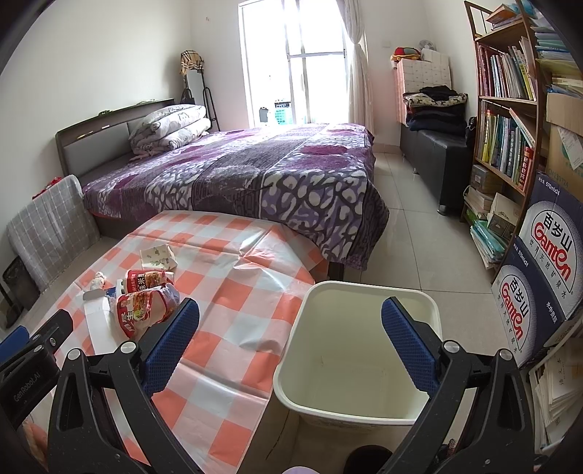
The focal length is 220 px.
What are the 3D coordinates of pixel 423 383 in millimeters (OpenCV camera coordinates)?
(51, 56, 62)

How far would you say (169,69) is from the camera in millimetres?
1814

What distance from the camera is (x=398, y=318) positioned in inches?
3.66

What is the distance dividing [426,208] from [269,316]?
1.164m

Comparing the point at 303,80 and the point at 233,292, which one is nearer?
the point at 233,292

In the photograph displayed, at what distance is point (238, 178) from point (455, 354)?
2.162 ft

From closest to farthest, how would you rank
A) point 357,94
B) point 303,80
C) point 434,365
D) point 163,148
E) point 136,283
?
point 434,365 → point 136,283 → point 163,148 → point 357,94 → point 303,80

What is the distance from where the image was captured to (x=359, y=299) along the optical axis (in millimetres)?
367

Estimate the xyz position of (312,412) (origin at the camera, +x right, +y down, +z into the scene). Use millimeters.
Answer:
(23, 196, 197)

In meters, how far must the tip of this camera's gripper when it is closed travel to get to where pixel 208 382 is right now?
0.214

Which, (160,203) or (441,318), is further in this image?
(160,203)

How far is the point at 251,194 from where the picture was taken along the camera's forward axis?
0.618m

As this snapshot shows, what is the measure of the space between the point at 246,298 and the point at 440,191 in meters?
1.088

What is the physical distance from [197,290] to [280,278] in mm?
156

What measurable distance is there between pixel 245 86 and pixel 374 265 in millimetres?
2582

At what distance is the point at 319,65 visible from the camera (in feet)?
6.500

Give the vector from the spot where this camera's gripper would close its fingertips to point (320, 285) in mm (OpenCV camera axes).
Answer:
(48, 42, 241)

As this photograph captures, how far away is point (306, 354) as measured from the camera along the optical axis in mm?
373

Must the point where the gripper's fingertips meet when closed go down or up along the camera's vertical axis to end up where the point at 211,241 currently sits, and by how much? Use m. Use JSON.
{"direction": "up", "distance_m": 0.030}

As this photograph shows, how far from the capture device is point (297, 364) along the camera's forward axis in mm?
307

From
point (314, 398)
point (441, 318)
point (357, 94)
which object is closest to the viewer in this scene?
point (314, 398)

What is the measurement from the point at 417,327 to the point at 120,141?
2.322 metres

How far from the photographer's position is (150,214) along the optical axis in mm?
796

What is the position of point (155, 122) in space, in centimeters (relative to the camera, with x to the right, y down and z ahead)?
(-110.0, -93.2, 138.7)

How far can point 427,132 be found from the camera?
1.194m

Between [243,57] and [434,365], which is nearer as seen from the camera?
[434,365]

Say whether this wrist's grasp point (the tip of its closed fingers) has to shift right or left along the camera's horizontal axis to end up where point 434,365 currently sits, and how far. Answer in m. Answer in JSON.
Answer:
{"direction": "right", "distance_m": 0.051}
